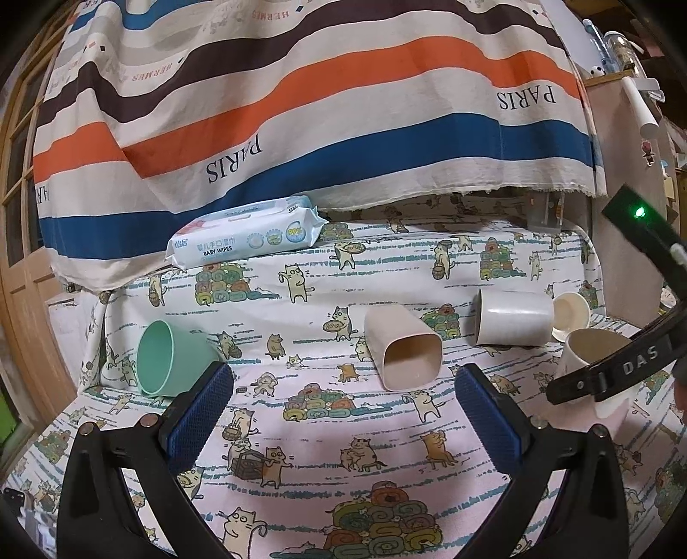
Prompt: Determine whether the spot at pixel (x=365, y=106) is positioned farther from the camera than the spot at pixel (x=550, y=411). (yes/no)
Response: Yes.

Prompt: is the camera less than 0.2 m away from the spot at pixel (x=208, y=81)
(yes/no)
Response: No.

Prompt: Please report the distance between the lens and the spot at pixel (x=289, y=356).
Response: It's roughly 0.358 m from the lens.

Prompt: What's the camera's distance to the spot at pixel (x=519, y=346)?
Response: Roughly 0.315 m.

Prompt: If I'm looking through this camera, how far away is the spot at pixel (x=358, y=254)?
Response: The spot at pixel (x=358, y=254) sits about 0.332 m away.

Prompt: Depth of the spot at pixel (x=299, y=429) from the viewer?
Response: It's about 0.227 m away.

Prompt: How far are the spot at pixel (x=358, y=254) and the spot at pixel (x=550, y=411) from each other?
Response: It's about 0.295 m.

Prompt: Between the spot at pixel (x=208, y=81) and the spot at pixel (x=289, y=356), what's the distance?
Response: They're about 0.432 m apart.

